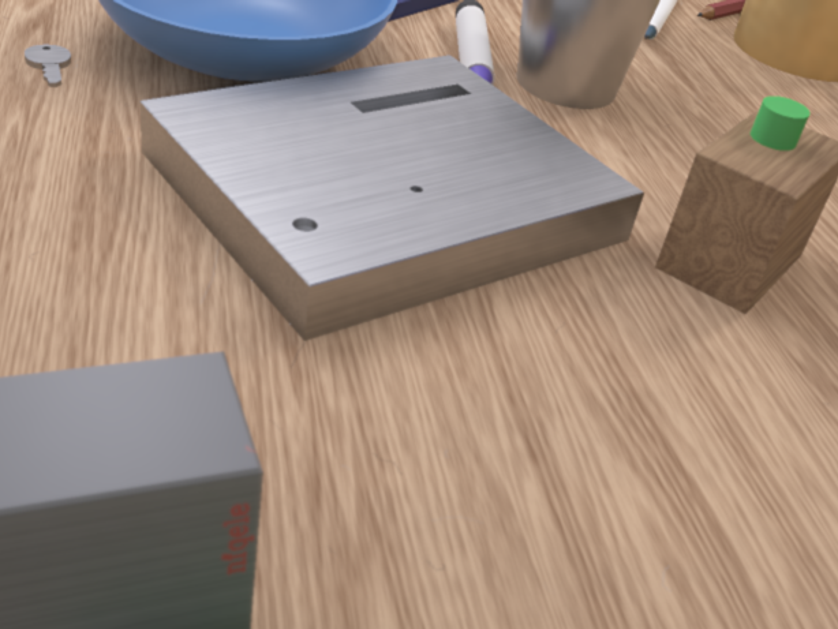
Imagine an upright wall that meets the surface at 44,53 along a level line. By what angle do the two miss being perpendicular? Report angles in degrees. 1
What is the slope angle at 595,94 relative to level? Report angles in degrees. 82
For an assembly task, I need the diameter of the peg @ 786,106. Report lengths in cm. 2
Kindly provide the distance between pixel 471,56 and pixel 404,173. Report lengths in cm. 15
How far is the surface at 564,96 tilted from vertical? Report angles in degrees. 8
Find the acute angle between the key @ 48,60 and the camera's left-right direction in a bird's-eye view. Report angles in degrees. 51
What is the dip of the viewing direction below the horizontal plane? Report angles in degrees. 37
